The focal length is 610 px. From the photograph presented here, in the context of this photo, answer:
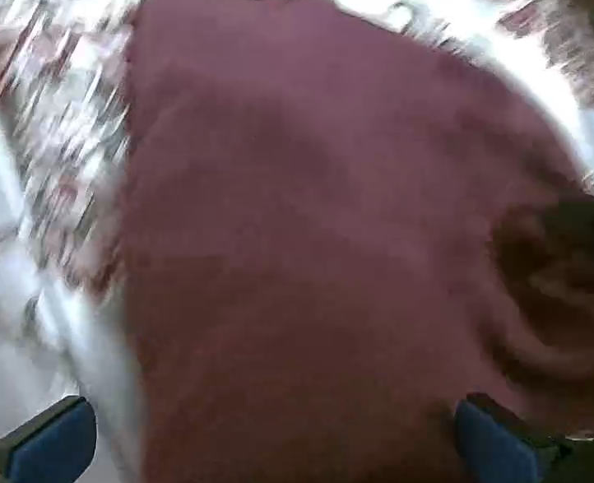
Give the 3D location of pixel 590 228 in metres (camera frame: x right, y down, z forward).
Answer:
(0.121, -0.006, 0.232)

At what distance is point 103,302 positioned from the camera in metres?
0.222

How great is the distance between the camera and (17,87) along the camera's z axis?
0.239 metres

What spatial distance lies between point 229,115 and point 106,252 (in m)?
0.075

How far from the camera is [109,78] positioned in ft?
0.850

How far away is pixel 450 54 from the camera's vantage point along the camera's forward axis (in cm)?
32.4

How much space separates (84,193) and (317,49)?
135 mm

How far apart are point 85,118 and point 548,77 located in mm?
294

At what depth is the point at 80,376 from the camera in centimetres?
19.4

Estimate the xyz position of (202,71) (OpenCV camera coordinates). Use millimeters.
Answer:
(-41, -75, 261)

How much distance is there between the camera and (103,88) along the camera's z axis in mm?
256

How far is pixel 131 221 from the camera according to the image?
220 millimetres

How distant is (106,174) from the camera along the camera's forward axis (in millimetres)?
247

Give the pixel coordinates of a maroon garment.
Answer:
(319, 232)

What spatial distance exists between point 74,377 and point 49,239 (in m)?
0.061
